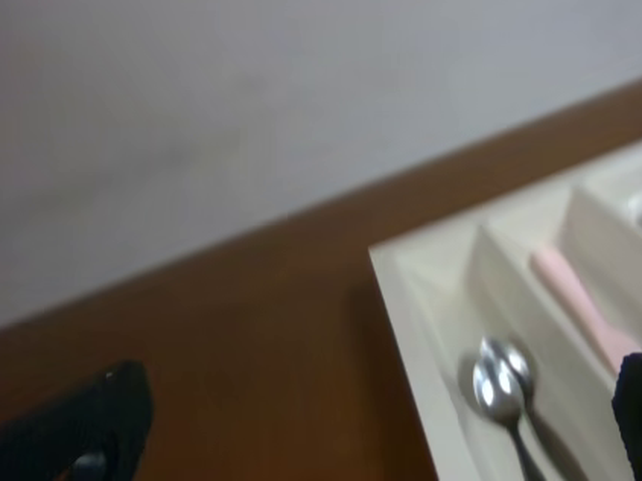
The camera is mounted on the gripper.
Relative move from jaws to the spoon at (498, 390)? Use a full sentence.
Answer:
To land the fingertips on the spoon at (498, 390), translate the gripper 0.066 metres right, 0.151 metres down and 0.142 metres forward.
